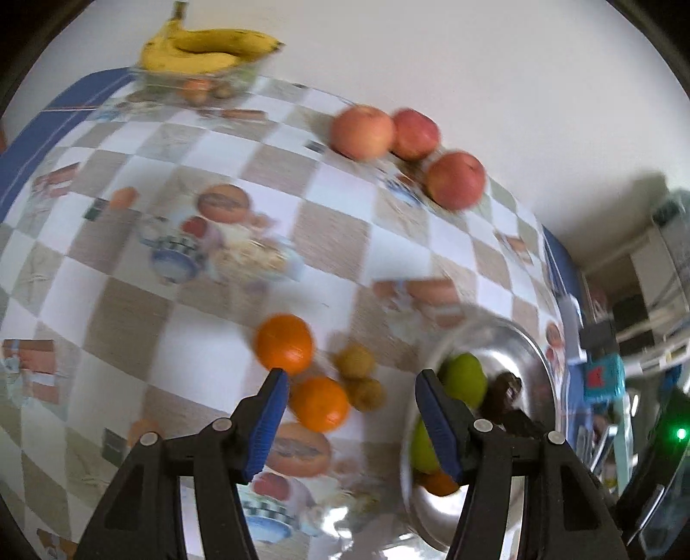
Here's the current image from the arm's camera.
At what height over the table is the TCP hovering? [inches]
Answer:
2.3 inches.
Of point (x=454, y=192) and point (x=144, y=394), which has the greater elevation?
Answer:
Point (x=454, y=192).
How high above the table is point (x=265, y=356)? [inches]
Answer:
0.9 inches.
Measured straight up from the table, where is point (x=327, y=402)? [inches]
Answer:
1.1 inches.
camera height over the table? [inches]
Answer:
7.3 inches.
